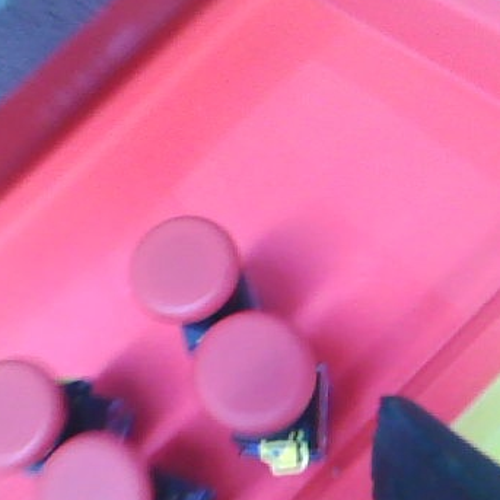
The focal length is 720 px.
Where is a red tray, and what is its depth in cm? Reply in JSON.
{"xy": [411, 152], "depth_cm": 31.2}
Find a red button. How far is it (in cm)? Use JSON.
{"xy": [252, 363], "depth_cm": 21.7}
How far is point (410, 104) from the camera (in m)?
0.321
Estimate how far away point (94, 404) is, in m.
0.275
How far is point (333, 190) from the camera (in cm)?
31.6
